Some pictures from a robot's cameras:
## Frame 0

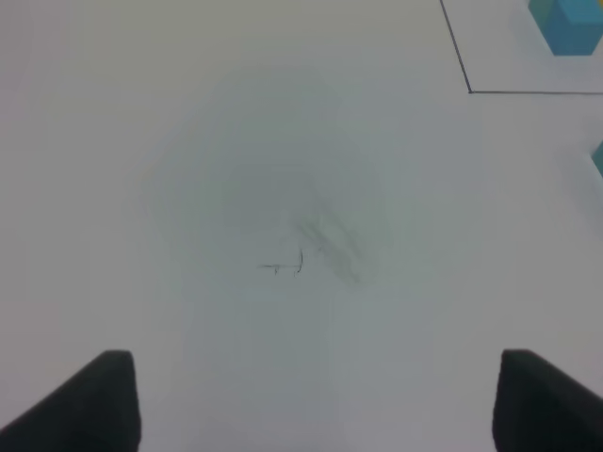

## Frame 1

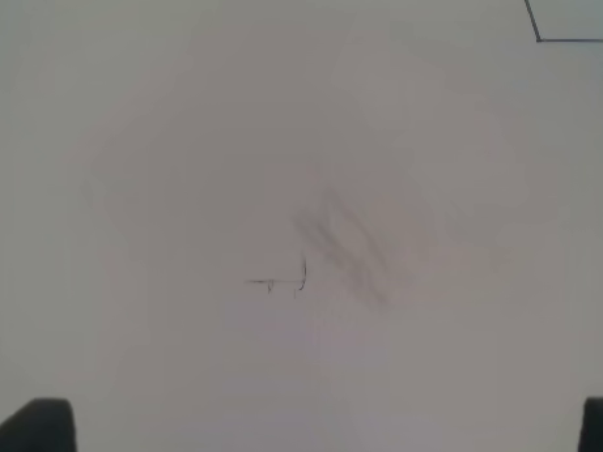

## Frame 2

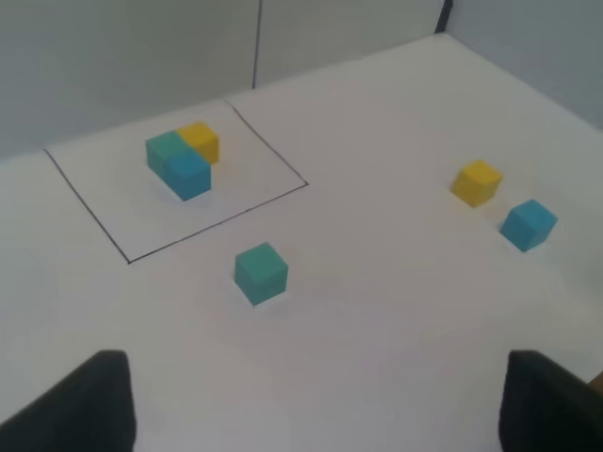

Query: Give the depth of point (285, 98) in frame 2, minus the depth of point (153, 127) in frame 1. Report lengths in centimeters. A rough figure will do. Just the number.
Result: 36
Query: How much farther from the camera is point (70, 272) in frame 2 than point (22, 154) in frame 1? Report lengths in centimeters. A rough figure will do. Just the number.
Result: 14
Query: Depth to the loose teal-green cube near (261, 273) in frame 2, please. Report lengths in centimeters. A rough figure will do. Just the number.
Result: 53
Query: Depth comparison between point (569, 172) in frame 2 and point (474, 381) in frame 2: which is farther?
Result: point (569, 172) in frame 2
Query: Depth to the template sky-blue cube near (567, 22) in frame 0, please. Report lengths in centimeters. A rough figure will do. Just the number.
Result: 48
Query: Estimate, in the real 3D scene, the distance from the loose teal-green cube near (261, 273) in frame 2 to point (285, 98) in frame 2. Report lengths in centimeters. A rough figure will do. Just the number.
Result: 34
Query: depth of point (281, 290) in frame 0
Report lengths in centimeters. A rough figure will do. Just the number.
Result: 37
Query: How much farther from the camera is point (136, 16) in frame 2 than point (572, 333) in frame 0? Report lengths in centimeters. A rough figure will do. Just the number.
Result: 28
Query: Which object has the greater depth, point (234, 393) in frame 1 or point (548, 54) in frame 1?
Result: point (548, 54) in frame 1
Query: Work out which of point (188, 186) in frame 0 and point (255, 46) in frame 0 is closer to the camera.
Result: point (188, 186) in frame 0
